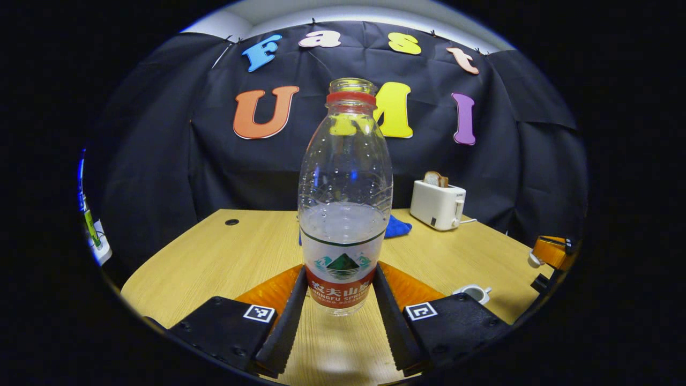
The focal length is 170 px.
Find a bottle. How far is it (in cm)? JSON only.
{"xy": [346, 172], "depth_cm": 8.8}
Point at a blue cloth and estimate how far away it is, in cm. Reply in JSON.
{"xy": [399, 228], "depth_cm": 47.9}
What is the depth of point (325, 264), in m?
0.10
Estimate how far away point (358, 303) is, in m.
0.13
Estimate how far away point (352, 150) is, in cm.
8.8
